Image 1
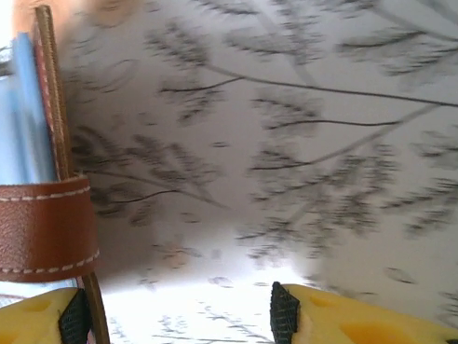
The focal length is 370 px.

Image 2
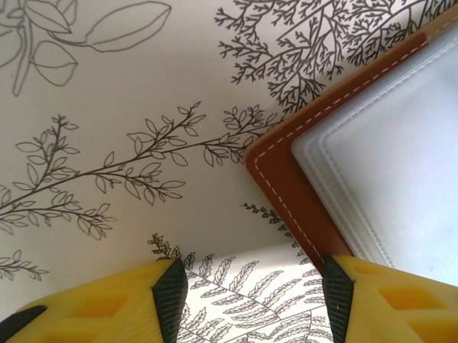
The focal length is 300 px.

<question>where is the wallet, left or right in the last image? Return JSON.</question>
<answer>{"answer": "right"}</answer>
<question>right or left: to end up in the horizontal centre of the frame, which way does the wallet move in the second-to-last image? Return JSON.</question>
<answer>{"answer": "right"}</answer>
